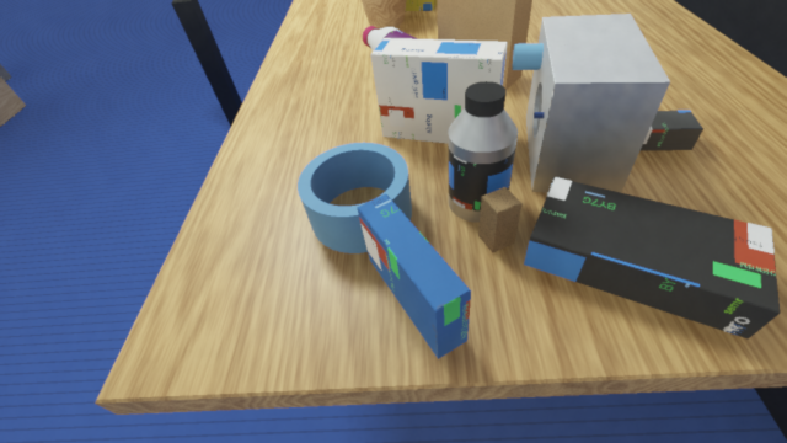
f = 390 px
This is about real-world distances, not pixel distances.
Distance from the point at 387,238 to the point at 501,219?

9.5 cm

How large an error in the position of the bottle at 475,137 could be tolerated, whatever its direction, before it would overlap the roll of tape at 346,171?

3.5 cm

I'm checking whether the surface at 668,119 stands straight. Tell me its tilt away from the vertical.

90°

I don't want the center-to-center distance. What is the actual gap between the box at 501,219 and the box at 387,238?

6.5 cm

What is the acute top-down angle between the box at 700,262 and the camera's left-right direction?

29°

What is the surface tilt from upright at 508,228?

0°

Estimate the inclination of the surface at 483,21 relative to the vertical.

0°

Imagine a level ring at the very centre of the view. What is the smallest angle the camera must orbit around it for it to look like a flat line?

47°

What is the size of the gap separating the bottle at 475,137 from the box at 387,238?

6.7 cm

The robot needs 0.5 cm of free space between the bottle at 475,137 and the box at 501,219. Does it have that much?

yes

